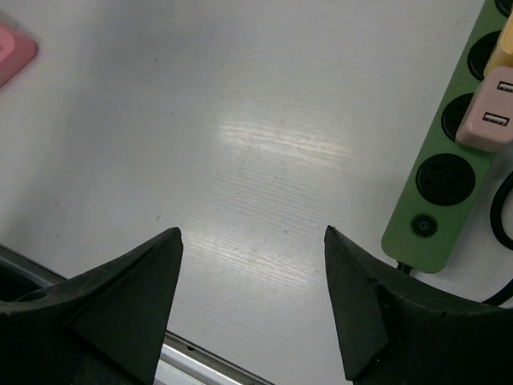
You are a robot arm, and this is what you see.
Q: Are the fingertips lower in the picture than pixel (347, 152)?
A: yes
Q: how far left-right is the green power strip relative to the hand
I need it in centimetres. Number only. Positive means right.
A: 13.2
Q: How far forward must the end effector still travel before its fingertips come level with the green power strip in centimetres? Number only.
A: 7.8
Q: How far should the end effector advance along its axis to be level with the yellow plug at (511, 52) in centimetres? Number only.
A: 9.4
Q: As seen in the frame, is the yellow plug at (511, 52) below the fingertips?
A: no
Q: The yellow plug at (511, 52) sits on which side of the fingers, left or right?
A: right
